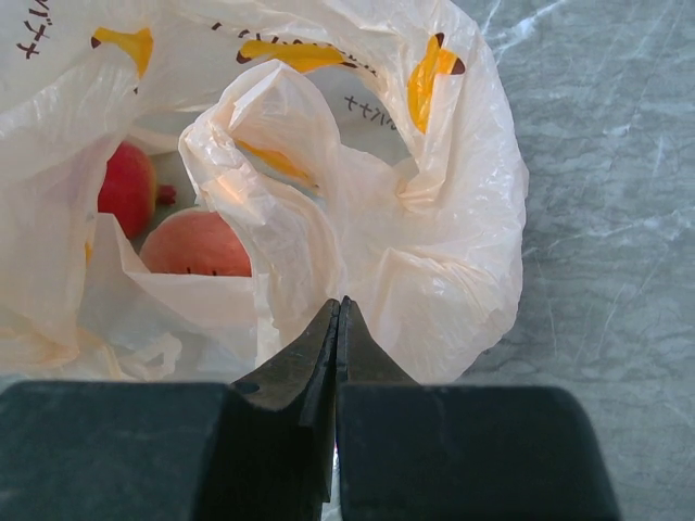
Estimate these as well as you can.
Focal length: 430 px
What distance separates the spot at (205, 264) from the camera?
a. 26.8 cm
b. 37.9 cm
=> a.
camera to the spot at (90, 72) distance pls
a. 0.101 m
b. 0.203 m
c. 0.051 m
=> b.
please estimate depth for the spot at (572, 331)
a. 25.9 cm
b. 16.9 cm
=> a.
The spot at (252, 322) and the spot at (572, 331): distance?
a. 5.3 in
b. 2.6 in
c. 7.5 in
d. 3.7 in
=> c.
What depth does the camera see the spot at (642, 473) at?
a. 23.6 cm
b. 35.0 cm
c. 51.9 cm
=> a.
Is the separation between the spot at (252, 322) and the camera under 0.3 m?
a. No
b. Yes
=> b.
